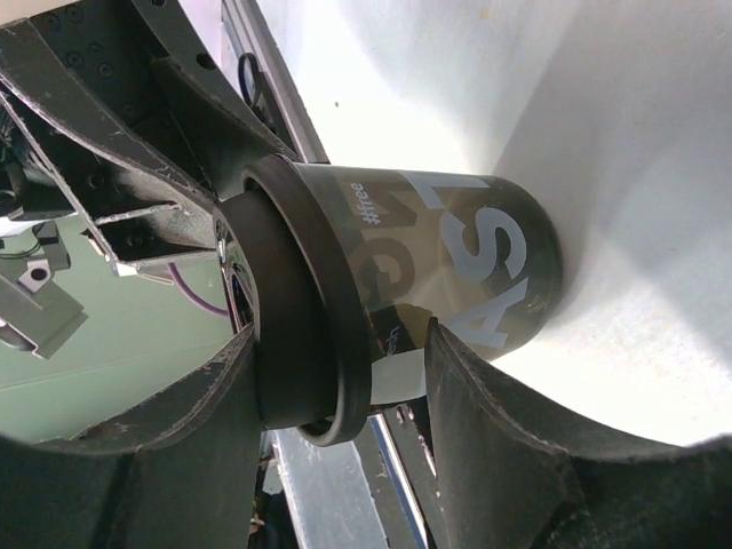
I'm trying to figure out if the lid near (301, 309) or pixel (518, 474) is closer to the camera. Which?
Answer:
pixel (518, 474)
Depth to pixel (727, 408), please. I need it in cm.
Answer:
12.9 cm
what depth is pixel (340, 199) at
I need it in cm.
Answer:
13.7 cm
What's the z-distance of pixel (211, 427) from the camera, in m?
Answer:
0.079 m
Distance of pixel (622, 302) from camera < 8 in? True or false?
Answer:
true
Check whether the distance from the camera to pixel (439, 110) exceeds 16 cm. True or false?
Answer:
true
